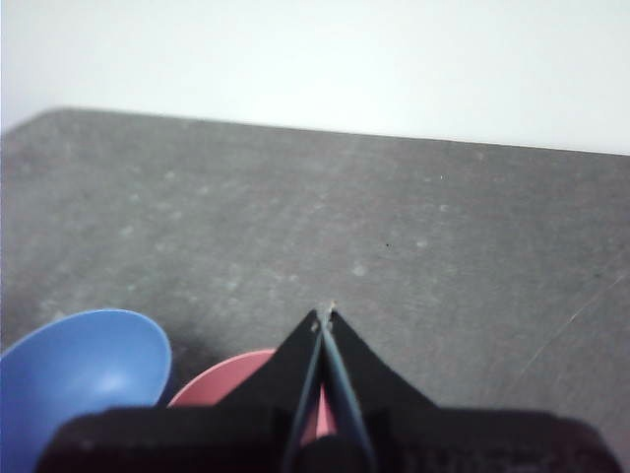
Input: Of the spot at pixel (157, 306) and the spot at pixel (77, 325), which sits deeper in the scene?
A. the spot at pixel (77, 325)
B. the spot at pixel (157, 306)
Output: B.
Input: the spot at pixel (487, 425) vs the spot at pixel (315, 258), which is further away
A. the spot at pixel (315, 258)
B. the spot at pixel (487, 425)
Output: A.
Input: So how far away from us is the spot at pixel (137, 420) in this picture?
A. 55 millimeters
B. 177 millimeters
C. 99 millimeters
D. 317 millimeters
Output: A.
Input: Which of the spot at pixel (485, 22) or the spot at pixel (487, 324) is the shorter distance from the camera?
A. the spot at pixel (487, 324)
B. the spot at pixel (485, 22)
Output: A.
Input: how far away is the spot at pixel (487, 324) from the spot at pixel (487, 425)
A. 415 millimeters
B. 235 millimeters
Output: A.
